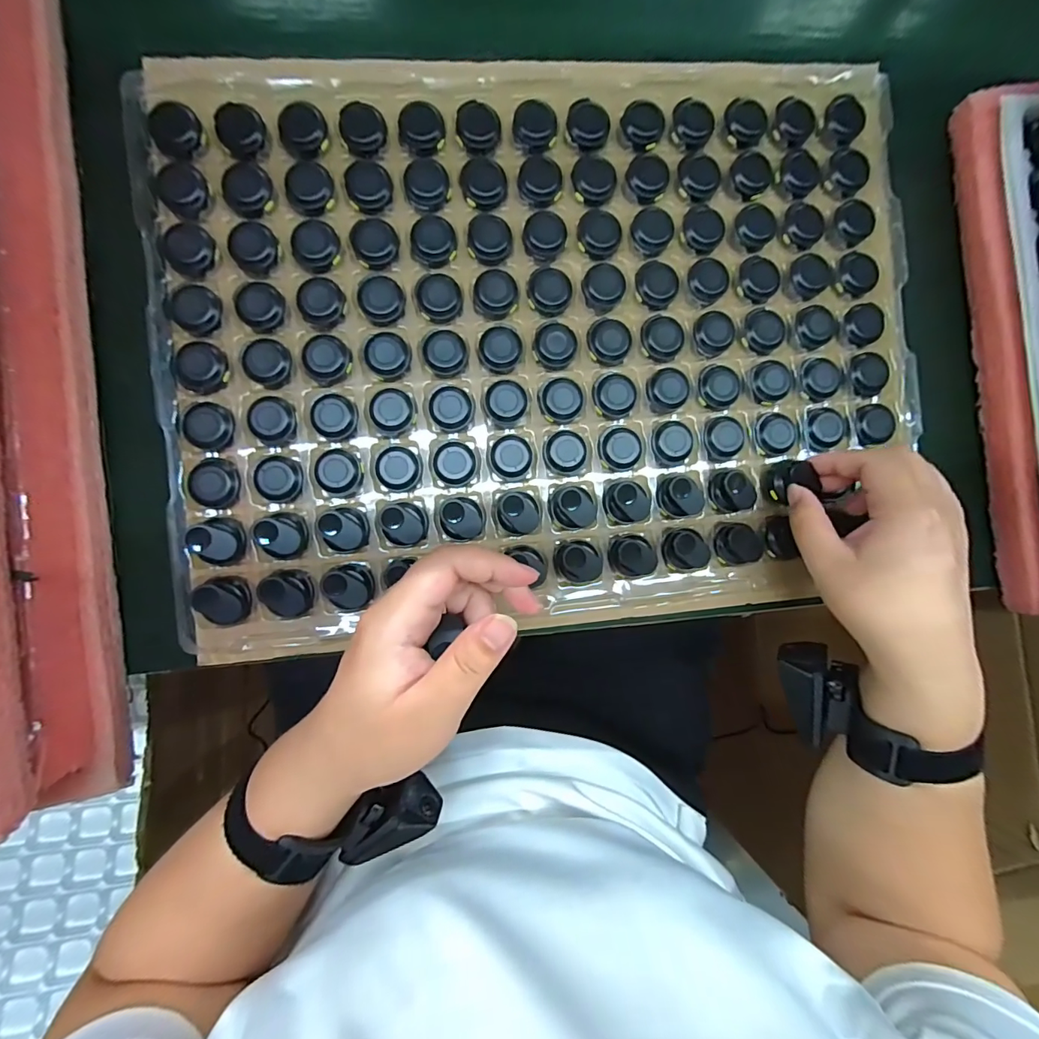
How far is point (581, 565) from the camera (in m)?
0.297
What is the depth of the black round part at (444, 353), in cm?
29.8
